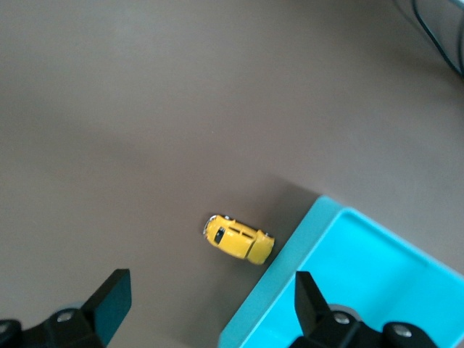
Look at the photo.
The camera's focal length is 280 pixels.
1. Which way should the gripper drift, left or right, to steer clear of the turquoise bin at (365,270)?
left
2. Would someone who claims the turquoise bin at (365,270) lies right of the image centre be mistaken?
no
